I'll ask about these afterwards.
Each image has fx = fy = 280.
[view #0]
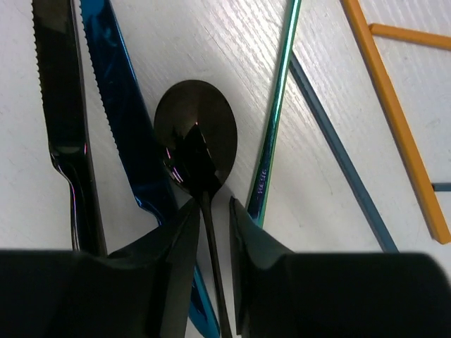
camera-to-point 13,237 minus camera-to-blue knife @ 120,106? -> Around 2 cm
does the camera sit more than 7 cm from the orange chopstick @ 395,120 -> Yes
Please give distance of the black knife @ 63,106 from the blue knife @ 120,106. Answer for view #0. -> Around 3 cm
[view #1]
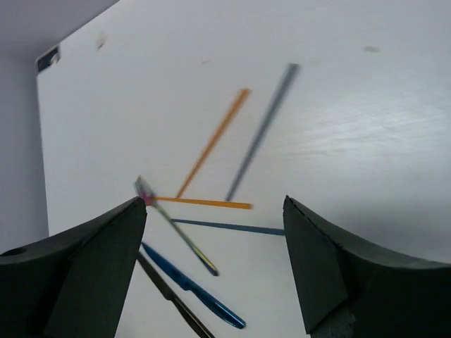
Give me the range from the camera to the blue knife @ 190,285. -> Around 41 cm
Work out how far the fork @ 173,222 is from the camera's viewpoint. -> Around 43 cm
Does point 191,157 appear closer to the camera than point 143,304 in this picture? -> Yes
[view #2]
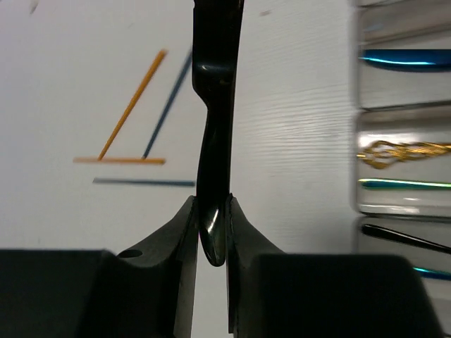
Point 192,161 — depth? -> Around 35 cm
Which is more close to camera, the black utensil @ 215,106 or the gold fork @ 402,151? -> The black utensil
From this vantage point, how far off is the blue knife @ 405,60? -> Around 25 cm
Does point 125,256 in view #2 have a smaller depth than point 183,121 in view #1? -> Yes
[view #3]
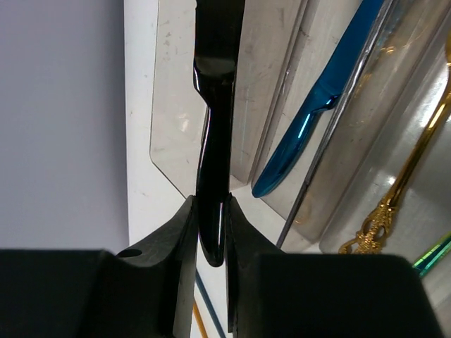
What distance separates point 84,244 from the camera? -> Around 54 cm
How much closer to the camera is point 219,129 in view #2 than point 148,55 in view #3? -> 22 cm
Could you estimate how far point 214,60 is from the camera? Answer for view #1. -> Around 37 cm
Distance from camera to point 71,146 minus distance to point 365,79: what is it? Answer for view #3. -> Around 28 cm
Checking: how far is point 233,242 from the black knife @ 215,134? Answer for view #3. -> Around 6 cm
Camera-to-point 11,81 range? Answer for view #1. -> Around 67 cm
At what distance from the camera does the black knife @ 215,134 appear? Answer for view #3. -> Around 13 cm
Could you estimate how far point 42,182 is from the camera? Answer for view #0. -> Around 14 cm
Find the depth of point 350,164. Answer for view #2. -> Around 27 cm
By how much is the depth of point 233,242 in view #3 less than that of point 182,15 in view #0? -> 3 cm
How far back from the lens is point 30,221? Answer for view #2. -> Around 51 cm
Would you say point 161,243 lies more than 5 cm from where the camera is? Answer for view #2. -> Yes
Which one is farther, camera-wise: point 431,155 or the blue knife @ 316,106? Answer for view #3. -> The blue knife @ 316,106
